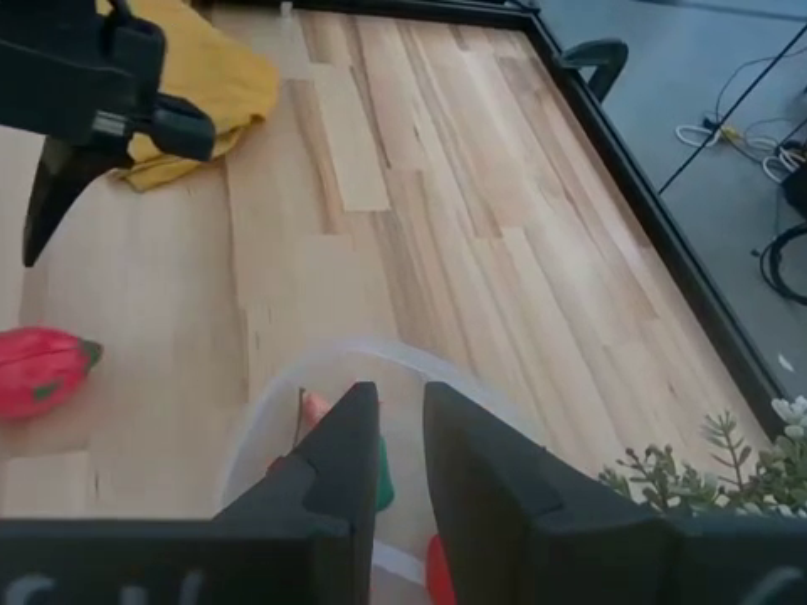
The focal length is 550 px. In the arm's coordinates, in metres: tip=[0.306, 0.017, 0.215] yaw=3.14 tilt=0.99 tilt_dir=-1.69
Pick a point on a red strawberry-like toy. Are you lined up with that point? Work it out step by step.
Red strawberry-like toy: at (29, 367)
Going straight down, the gripper lands at: (306, 586)
Error right in the picture ≈ -0.155 m
Error up in the picture ≈ 0.092 m
Picture right, in the arm's axes = (cos(yaw), sin(yaw)) = (cos(3.14), sin(3.14)) = (-1.000, 0.002)
Picture up, in the arm's axes = (-sin(yaw), cos(yaw)) = (-0.002, -1.000)
Move = error right × picture right + error up × picture up = -0.155 × (-1.000, 0.002) + 0.092 × (-0.002, -1.000) = (0.155, -0.092) m
Goal = tip + move = (0.306, 0.017) + (0.155, -0.092) = (0.461, -0.075) m
Distance to move = √(0.155² + (-0.092)²) = 0.180 m
Lined up (within 0.02 m)? 0.180 ≥ 0.02, so no
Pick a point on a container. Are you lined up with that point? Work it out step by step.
Container: at (384, 362)
Going straight down, the gripper lands at: (306, 586)
Error right in the picture ≈ 0.047 m
Error up in the picture ≈ 0.142 m
Picture right, in the arm's axes = (cos(yaw), sin(yaw)) = (cos(3.14), sin(3.14)) = (-1.000, 0.002)
Picture up, in the arm's axes = (-sin(yaw), cos(yaw)) = (-0.002, -1.000)
Move = error right × picture right + error up × picture up = 0.047 × (-1.000, 0.002) + 0.142 × (-0.002, -1.000) = (-0.047, -0.142) m
Goal = tip + move = (0.306, 0.017) + (-0.047, -0.142) = (0.259, -0.125) m
Distance to move = √((-0.047)² + (-0.142)²) = 0.150 m
Lined up (within 0.02 m)? 0.150 ≥ 0.02, so no
